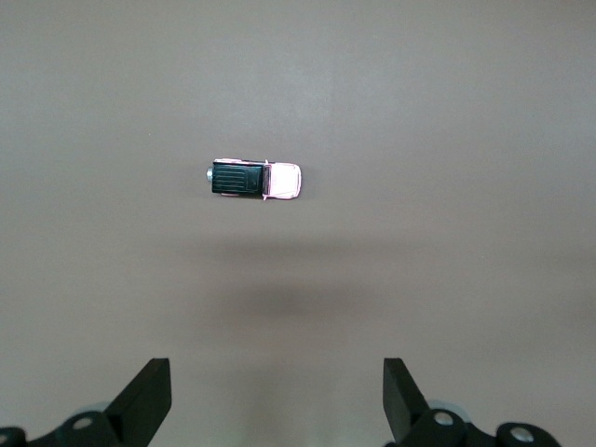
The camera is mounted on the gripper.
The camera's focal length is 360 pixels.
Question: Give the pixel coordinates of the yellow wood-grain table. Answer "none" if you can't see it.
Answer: none

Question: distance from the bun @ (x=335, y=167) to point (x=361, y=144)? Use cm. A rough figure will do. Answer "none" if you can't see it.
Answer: none

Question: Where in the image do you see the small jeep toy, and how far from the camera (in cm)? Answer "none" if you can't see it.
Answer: (x=255, y=179), 50cm

